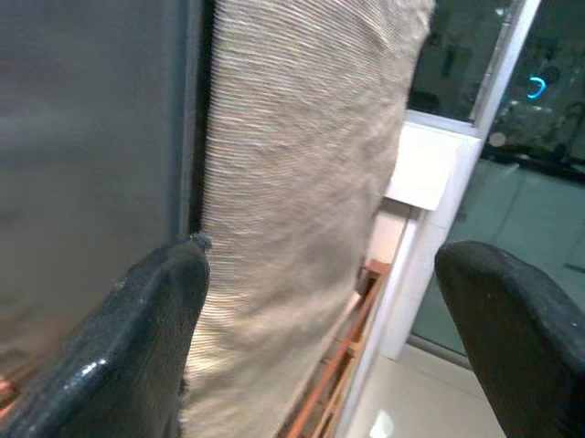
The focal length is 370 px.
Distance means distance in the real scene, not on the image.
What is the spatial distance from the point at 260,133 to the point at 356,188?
134 millimetres

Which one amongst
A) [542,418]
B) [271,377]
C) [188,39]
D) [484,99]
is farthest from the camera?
[484,99]

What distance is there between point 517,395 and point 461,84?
1.04 m

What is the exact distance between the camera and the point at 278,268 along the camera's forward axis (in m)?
0.20

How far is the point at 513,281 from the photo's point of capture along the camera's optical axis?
71mm

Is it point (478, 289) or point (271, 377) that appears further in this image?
point (271, 377)

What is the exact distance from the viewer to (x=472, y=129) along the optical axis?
0.95 metres

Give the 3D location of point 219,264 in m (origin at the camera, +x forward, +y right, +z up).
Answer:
(0.177, -0.037, -0.019)

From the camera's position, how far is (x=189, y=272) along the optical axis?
8.4 centimetres

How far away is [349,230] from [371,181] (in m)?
0.05

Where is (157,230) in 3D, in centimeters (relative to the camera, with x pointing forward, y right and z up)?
(17.8, -6.7, -0.3)

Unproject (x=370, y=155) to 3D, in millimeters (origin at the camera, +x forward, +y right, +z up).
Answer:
(287, 56, 53)

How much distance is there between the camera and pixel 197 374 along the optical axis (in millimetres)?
189

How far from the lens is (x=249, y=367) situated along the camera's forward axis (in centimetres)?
21.2

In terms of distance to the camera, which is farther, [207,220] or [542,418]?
[207,220]

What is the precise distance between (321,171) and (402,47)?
0.14 m

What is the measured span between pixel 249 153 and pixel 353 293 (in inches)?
11.65

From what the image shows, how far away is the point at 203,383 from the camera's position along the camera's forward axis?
0.19 meters

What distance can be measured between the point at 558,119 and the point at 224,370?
115.7cm

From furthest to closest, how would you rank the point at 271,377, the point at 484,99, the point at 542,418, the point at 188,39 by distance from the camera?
the point at 484,99 > the point at 271,377 > the point at 188,39 > the point at 542,418

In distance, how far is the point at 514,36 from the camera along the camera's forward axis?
87.3cm

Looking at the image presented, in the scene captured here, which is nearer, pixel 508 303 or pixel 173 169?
pixel 508 303

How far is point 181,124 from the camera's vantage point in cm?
15.3
